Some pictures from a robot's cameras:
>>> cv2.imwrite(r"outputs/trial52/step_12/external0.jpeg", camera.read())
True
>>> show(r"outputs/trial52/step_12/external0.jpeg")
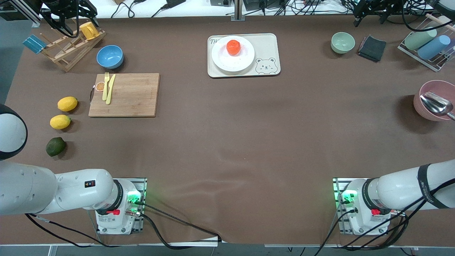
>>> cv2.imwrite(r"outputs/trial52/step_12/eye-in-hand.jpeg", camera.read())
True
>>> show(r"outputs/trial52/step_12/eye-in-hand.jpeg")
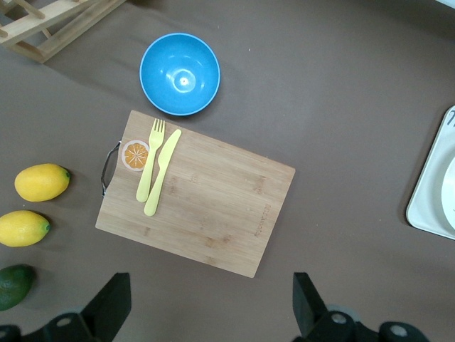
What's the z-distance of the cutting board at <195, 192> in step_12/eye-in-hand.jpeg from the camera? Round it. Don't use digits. fifty-three centimetres
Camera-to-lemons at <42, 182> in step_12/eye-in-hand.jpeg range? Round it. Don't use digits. forty-eight centimetres
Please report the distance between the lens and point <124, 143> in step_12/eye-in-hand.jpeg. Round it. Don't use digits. fifty-one centimetres
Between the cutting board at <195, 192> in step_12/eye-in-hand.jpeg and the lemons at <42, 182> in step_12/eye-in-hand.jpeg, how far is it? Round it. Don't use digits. twenty-seven centimetres
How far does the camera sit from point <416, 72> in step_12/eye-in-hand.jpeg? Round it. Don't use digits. fifty-four centimetres
